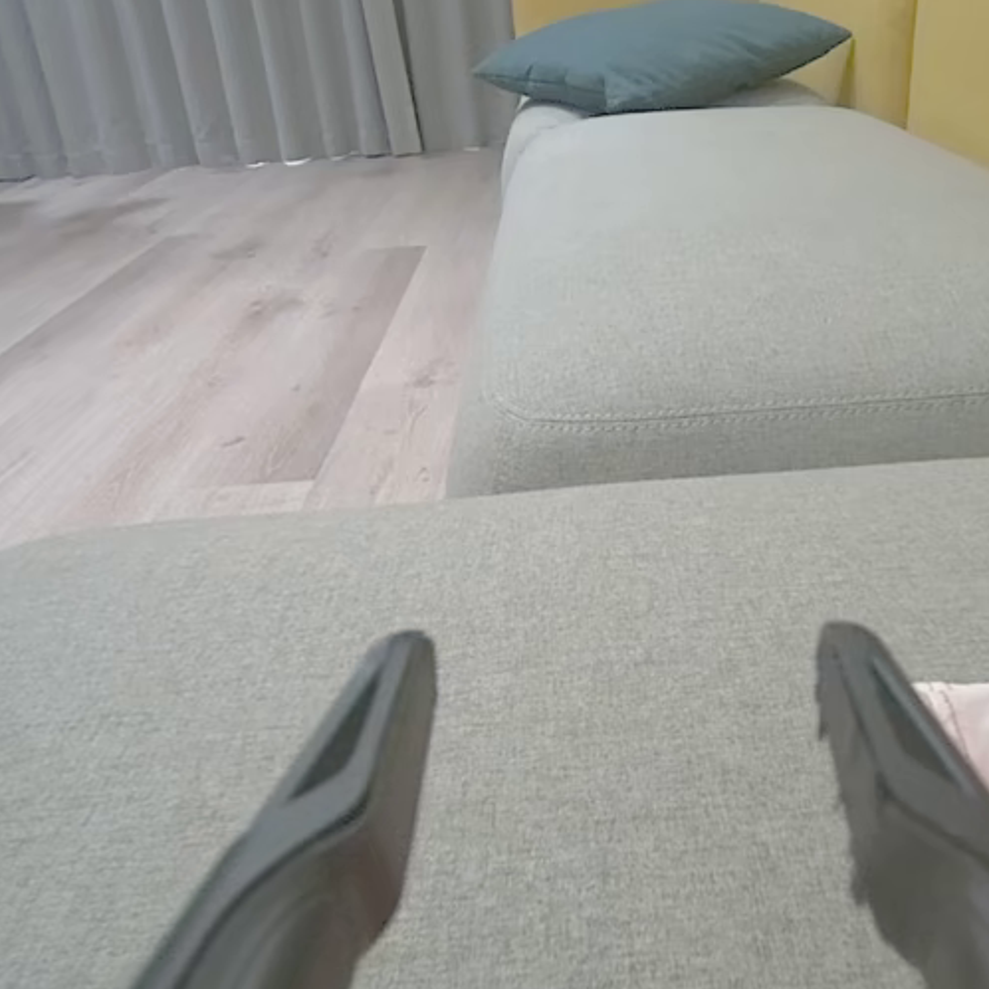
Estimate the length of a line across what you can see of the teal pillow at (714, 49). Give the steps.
Real span ≈ 64.1 cm
Edges: (478, 67), (843, 40)
Span in the image = √((843 − 478)² + (67 − 40)²) = 366 px
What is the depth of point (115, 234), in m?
2.589
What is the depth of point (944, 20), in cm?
130.3
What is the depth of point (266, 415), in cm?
146.7
